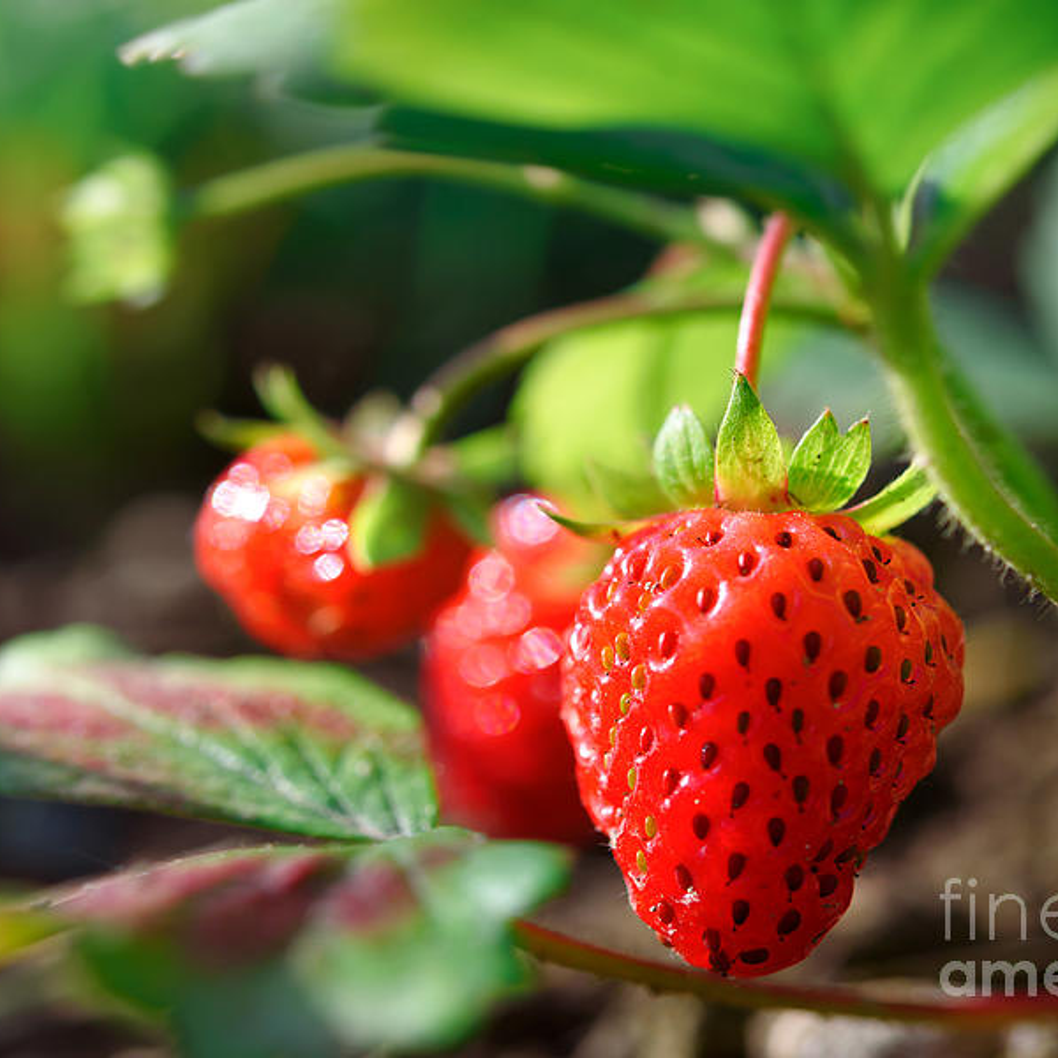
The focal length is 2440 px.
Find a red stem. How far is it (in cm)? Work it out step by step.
Location: (760, 295)
Edge pixels: (743, 374), (778, 212)
Size in the image = √((778 - 743)² + (374 - 212)²) = 166 px
Actual size ≈ 1.2 cm
Distance from the camera = focal length × actual size / size in the image = 2440 × 1.2 / 166 = 17.6 cm
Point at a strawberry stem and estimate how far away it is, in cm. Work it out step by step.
Location: (547, 330)
Edge pixels: (388, 439), (840, 309)
Size in the image = √((840 - 388)² + (439 - 309)²) = 470 px
Actual size ≈ 4.0 cm
Distance from the camera = focal length × actual size / size in the image = 2440 × 4.0 / 470 = 20.8 cm
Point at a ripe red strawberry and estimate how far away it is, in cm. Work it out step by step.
Location: (753, 720)
Edge pixels: (704, 963), (799, 512)
Size in the image = √((799 - 704)² + (963 - 512)²) = 461 px
Actual size ≈ 3.0 cm
Distance from the camera = focal length × actual size / size in the image = 2440 × 3.0 / 461 = 15.9 cm
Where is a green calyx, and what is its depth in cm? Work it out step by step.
Location: (755, 471)
Edge pixels: (554, 514), (921, 471)
Size in the image = √((921 - 554)² + (514 - 471)²) = 370 px
Actual size ≈ 2.5 cm
Distance from the camera = focal length × actual size / size in the image = 2440 × 2.5 / 370 = 16.5 cm
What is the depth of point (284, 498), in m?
0.225
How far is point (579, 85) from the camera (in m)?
0.171
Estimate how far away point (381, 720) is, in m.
0.192
